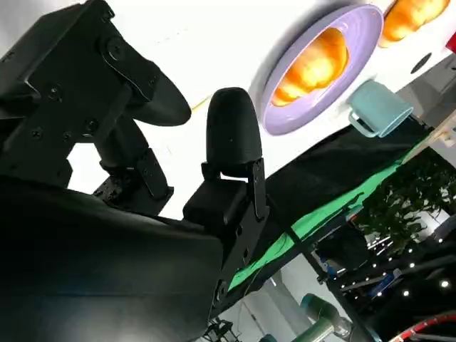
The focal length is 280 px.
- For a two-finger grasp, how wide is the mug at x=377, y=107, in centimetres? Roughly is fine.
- 11 cm
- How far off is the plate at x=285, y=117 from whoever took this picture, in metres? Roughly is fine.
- 0.42 m
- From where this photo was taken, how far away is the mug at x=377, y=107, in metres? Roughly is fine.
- 0.52 m
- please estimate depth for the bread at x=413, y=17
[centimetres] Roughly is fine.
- 37 cm
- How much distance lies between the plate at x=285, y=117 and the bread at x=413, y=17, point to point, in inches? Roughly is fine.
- 8 in
